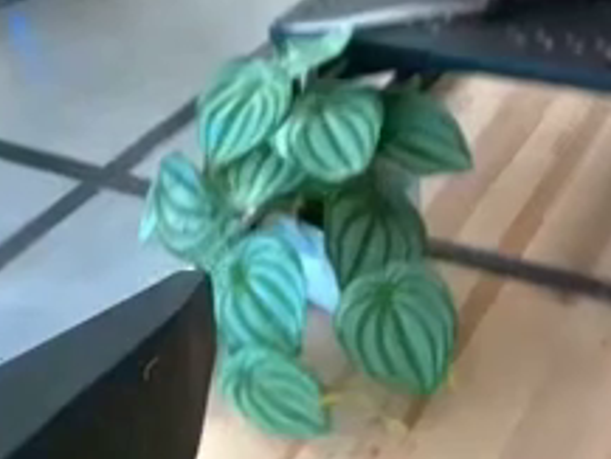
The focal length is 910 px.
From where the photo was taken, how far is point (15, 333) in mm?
1955

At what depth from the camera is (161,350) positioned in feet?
0.30

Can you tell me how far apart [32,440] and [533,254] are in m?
0.48

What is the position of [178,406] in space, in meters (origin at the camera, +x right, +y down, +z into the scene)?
(-0.013, 0.018, 0.097)

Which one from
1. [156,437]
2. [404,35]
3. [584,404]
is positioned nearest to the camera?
[156,437]

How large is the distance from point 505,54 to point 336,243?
12.6cm

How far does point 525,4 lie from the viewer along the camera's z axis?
48.2cm

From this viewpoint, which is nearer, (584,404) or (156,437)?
(156,437)

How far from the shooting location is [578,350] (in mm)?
459

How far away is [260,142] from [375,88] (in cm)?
6.2

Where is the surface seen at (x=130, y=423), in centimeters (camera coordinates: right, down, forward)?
(-1.5, 1.7, 8.5)

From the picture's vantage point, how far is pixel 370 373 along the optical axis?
1.306 ft

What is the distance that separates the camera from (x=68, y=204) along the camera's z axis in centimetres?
234.0

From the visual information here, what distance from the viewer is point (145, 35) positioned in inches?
124.45

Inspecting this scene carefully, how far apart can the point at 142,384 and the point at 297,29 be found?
1.392 feet

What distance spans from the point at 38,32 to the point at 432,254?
3.04m

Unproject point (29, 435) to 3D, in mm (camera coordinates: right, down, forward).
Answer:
(-20, 15, 72)

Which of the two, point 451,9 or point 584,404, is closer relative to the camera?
point 584,404

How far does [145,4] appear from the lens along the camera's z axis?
11.086 feet

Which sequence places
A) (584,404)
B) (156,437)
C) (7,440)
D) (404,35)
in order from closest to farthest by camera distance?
(7,440) → (156,437) → (584,404) → (404,35)

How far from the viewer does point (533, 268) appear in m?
0.51
